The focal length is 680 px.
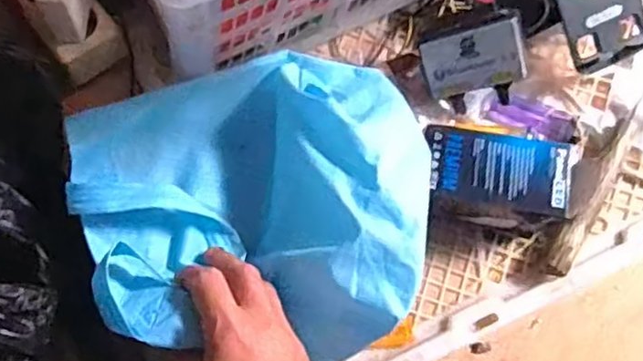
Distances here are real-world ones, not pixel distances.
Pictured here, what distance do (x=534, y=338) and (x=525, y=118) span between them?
181 mm

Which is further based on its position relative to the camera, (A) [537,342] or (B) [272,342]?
(A) [537,342]

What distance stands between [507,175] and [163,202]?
10.03 inches

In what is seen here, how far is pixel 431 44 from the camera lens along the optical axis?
562 mm

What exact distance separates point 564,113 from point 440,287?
0.600ft

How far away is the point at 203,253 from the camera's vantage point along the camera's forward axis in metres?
0.498

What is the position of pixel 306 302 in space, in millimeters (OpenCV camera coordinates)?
(-11, 88, 490)

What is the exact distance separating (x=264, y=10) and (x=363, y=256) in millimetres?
184

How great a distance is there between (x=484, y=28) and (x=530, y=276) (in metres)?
0.200

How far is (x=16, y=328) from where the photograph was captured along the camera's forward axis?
450 mm

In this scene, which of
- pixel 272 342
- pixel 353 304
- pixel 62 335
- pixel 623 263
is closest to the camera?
pixel 272 342

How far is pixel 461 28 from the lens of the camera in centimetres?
55.1

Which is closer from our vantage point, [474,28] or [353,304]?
[353,304]

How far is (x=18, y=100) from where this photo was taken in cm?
51.4

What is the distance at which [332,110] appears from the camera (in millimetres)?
488

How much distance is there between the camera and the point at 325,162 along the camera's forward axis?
0.485 m

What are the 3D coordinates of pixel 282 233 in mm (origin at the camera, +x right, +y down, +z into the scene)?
(-29, 40, 504)

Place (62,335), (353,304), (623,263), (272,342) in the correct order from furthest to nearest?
(623,263)
(62,335)
(353,304)
(272,342)

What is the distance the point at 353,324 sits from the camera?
18.71 inches

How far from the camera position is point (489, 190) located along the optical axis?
521 mm

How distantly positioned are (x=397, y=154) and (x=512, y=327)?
18.1cm

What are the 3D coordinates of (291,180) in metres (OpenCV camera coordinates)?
(-0.022, 0.000, 0.504)

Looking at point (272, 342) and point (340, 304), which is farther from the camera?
point (340, 304)
